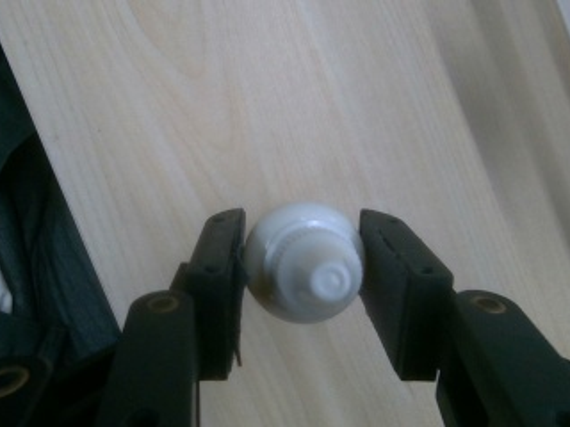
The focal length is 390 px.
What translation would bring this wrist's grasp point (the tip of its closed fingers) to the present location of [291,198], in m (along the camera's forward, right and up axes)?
(0.038, -0.001, 0.012)

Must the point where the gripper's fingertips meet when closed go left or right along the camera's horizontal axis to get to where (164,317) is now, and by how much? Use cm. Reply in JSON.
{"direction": "left", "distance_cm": 2.3}

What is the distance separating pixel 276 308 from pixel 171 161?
8.2 cm

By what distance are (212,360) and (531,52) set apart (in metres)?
0.177

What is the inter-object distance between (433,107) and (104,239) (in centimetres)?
13.9

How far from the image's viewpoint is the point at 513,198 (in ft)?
0.541

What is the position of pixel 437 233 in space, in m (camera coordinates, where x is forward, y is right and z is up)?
(0.160, 0.061, -0.008)

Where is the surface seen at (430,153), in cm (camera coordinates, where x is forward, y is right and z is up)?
(15.9, 5.8, 2.4)

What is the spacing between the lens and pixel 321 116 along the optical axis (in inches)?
6.00

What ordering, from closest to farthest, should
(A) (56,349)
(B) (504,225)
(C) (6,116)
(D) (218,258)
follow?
(D) (218,258)
(B) (504,225)
(C) (6,116)
(A) (56,349)

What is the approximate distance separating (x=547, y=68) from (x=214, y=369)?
0.589ft

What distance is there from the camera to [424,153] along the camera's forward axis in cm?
15.9

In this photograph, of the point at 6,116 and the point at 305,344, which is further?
the point at 6,116

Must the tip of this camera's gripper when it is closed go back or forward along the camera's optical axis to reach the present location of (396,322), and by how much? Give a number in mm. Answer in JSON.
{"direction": "back", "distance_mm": 35}

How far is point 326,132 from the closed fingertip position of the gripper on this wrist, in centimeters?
5.7

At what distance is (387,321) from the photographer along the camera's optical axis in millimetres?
82

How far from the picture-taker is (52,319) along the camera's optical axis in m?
0.228

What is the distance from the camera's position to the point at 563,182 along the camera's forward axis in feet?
0.553

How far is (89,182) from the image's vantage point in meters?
0.139

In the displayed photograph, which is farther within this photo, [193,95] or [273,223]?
[193,95]

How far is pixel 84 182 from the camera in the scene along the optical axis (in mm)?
139

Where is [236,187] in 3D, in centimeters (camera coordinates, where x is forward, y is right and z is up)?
(14.7, -1.9, 1.0)

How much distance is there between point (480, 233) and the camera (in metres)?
0.163

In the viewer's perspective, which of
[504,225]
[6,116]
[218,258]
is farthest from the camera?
[6,116]

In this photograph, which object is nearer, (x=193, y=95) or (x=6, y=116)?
(x=193, y=95)

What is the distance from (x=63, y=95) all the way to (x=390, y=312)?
0.440 ft

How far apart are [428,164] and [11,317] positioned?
0.778 ft
